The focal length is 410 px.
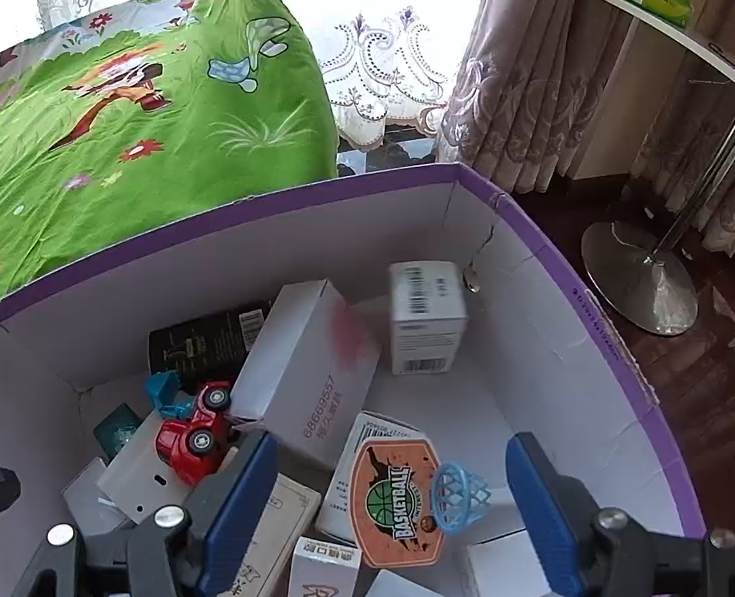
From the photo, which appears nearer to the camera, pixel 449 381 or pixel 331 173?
pixel 331 173

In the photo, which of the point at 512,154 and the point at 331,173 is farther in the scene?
the point at 512,154

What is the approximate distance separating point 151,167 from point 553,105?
896 mm

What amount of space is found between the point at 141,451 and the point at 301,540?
0.103m

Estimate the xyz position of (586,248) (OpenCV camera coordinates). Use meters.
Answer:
(0.628, -0.156, 1.056)

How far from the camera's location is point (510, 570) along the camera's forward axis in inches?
6.38

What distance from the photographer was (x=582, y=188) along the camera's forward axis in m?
1.159

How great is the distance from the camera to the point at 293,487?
7.00 inches

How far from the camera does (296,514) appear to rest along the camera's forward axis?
0.171m

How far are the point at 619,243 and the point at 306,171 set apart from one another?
1181 millimetres

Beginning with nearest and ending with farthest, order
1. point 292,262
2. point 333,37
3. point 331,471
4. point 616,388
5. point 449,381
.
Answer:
point 616,388 < point 331,471 < point 292,262 < point 449,381 < point 333,37

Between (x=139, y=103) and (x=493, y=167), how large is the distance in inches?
33.52

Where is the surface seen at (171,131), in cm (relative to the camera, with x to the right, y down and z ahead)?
(-14.5, -12.5, 25.9)

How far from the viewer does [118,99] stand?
12.24 inches

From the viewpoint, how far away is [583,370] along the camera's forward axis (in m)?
0.179

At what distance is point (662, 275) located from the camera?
96.7cm

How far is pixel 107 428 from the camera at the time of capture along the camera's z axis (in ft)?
0.680
